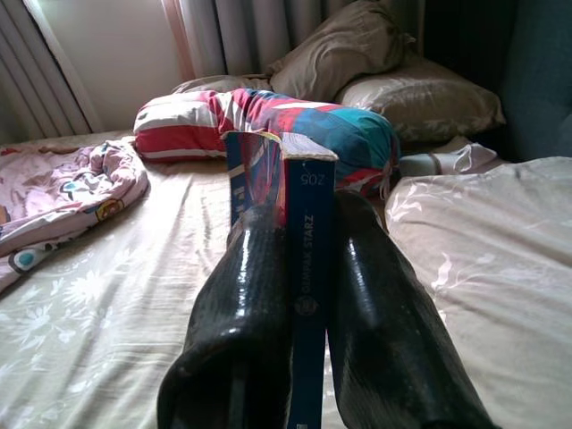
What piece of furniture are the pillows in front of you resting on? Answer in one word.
Bed
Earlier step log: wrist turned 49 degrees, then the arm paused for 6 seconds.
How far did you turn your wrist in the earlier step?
49 degrees
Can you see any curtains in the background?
Yes, there are curtains hanging in the background.
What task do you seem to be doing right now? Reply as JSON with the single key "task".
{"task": "holding a book in the gripper"}
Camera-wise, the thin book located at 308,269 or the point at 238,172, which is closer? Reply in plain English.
From the camera's viewpoint, the closer of the thin book located at 308,269 and the point at 238,172 is the thin book located at 308,269.
